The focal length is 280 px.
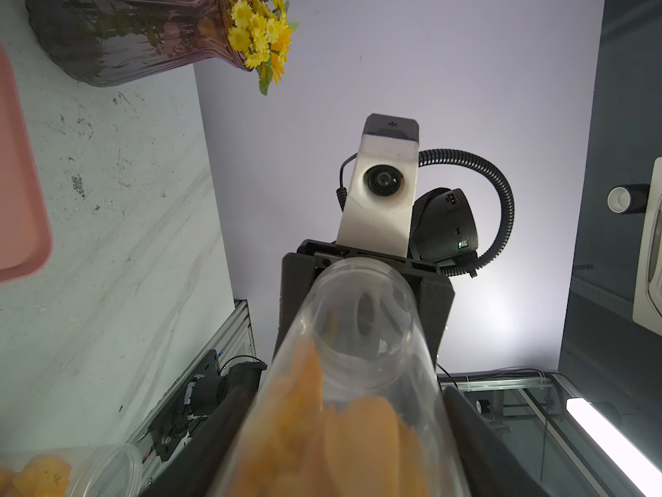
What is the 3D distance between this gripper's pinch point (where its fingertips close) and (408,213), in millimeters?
105

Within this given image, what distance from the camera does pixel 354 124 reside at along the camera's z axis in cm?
69.9

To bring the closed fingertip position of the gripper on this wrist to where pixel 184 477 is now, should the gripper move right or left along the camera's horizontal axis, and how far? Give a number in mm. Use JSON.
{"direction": "left", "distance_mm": 38}

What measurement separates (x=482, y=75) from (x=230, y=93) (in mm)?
618

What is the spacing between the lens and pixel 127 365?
0.415 meters

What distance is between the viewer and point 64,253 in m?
0.338

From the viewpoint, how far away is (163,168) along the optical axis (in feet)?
1.707

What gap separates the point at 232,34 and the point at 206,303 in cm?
49.8

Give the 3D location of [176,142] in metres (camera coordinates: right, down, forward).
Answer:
(-0.301, -0.195, 0.563)

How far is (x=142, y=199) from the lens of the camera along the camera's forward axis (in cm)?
46.4

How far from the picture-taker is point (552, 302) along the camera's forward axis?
770mm

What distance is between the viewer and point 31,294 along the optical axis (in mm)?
302

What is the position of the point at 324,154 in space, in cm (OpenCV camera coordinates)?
(-1.5, -22.8, 72.4)

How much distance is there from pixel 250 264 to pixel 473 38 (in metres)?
0.782

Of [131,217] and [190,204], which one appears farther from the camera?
[190,204]

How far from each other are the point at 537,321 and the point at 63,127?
1.075 metres

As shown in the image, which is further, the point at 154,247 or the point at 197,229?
the point at 197,229

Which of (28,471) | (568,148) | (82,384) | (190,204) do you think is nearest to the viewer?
(28,471)

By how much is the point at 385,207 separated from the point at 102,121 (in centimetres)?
43.9

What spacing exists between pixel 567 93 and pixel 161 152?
90.5 cm

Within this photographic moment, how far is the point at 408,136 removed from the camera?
0.152 metres

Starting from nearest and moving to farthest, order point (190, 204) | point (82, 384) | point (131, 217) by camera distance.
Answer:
1. point (82, 384)
2. point (131, 217)
3. point (190, 204)

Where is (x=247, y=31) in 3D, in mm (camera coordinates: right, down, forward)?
(-87, -214, 297)

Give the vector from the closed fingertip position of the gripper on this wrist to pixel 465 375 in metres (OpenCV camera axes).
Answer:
(0.416, 0.320, 0.755)

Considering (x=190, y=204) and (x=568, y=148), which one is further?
(x=568, y=148)

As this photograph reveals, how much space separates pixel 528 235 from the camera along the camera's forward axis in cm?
72.8

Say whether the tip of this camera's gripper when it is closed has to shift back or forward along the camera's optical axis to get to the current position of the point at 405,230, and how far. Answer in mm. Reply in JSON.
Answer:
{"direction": "forward", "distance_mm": 76}
